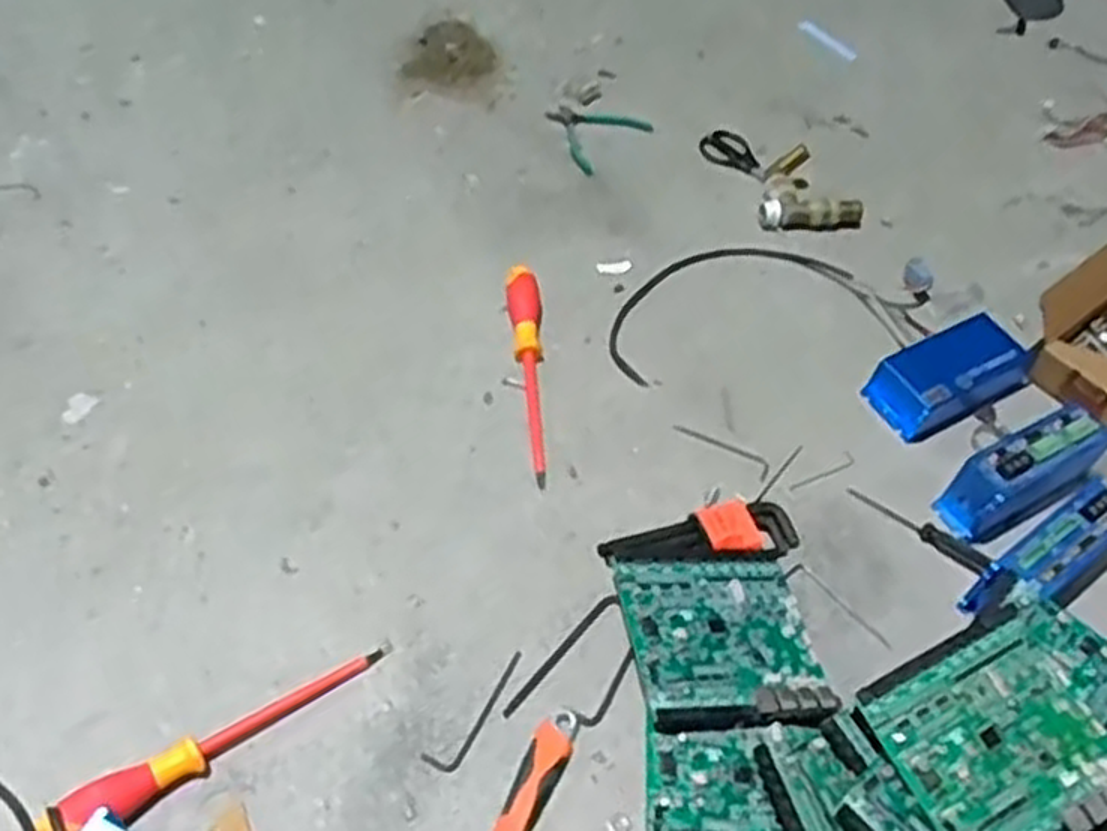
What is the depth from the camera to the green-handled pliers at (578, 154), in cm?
126.9
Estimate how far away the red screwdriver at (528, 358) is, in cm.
101.5
